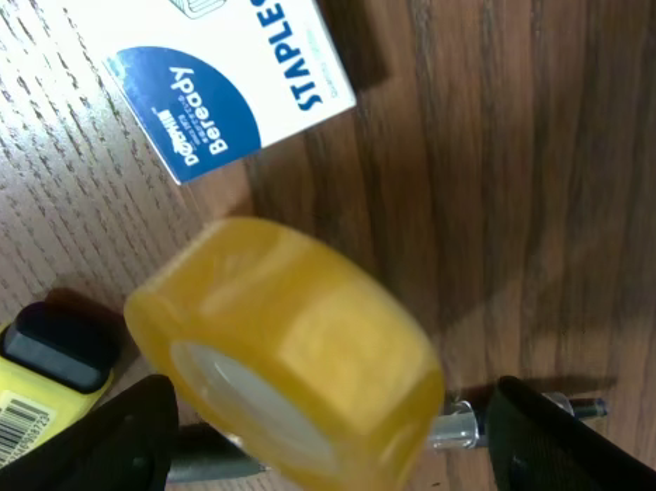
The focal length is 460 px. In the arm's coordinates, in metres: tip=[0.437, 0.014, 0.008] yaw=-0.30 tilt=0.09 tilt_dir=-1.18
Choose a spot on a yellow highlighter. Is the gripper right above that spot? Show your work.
Yellow highlighter: at (40, 376)
Where the gripper would land: (321, 342)
Error right in the picture ≈ -0.060 m
Error up in the picture ≈ 0.004 m
Picture right, in the arm's axes = (cos(yaw), sin(yaw)) = (cos(-0.30), sin(-0.30)) = (0.955, -0.296)
Picture up, in the arm's axes = (-sin(yaw), cos(yaw)) = (0.296, 0.955)
Move = error right * picture right + error up * picture up = -0.060 * (0.955, -0.296) + 0.004 * (0.296, 0.955) = (-0.056, 0.022) m
New position = tip + move = (0.437, 0.014) + (-0.056, 0.022) = (0.381, 0.036) m
Distance to move = sqrt((-0.056)^2 + 0.022^2) = 0.060 m
Lined up (within 0.02 m)? 0.060 >= 0.02, so no
